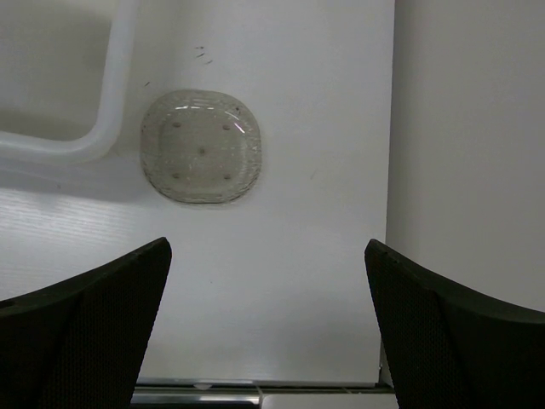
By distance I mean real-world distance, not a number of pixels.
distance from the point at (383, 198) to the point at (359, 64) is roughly 8.1 in
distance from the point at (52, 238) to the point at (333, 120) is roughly 14.8 in
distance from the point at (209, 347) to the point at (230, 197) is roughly 7.0 in
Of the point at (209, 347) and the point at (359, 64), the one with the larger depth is the point at (359, 64).
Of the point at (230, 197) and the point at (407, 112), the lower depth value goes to the point at (230, 197).
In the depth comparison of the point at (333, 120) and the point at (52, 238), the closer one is the point at (52, 238).
